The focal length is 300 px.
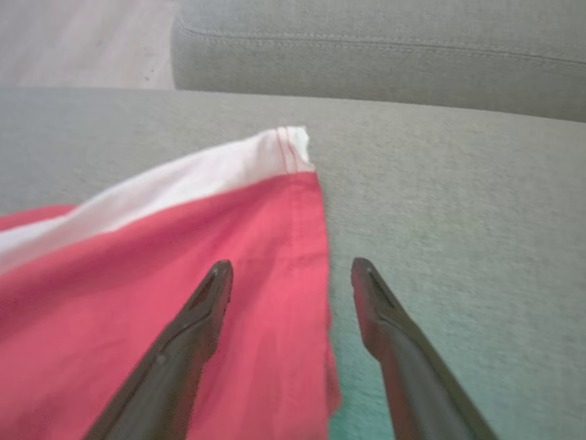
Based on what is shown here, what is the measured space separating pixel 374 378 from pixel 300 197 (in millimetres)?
99

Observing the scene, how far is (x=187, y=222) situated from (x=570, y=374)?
186 millimetres

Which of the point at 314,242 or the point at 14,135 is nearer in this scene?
the point at 314,242

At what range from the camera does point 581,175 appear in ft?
0.535

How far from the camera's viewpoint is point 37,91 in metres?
0.255

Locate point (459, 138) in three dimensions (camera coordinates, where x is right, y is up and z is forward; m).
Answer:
(0.099, 0.048, 0.183)

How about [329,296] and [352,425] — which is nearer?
[352,425]

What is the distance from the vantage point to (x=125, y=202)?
15.6 centimetres

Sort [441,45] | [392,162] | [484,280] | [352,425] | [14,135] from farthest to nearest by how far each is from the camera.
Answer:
1. [441,45]
2. [14,135]
3. [392,162]
4. [484,280]
5. [352,425]

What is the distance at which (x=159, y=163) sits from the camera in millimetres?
189

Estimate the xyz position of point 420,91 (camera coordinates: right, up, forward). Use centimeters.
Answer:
(12.6, 12.7, 30.7)

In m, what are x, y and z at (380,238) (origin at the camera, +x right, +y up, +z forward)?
(0.044, -0.009, 0.150)

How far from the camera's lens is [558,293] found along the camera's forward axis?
0.428ft

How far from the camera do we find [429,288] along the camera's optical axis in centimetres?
13.6

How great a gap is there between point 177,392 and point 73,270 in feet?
0.412

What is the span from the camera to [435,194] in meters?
0.162

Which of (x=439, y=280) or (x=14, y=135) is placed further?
(x=14, y=135)

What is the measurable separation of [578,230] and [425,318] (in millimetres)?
92

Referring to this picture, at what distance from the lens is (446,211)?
0.510 ft

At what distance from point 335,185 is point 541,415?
0.135 m

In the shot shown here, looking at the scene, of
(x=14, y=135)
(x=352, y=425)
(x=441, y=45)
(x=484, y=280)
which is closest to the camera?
(x=352, y=425)

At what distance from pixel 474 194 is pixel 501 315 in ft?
0.210

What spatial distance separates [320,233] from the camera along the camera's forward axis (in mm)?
157
